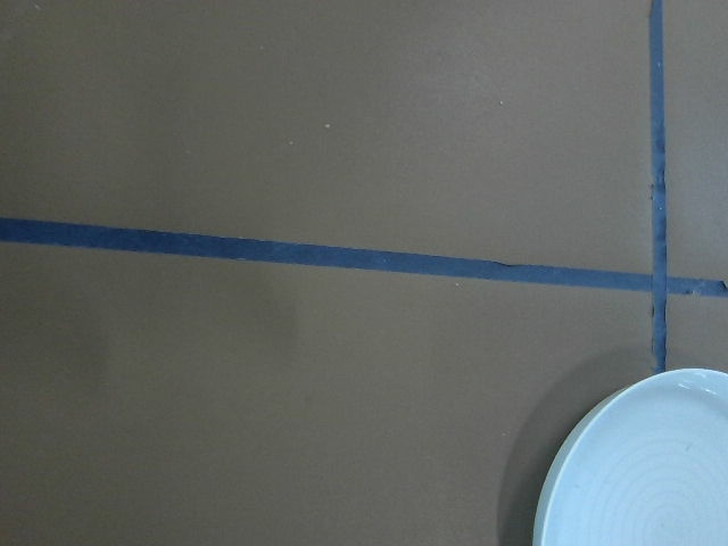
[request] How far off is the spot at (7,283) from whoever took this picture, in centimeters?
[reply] 24.2
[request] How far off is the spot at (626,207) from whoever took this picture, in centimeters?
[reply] 33.3
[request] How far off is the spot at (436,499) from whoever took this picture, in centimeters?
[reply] 28.2
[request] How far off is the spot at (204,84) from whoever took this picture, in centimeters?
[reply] 27.2
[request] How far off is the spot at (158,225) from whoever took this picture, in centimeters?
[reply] 26.0
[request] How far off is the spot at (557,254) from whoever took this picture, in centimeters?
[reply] 32.3
